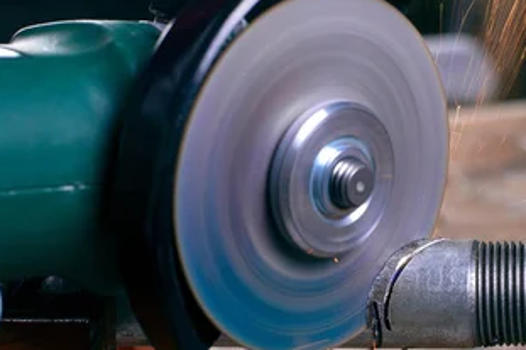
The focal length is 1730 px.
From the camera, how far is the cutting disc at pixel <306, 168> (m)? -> About 0.561 m from the camera.
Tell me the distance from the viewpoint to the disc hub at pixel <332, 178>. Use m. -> 0.562 m from the camera.
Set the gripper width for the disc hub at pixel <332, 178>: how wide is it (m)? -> Probably around 0.052 m.
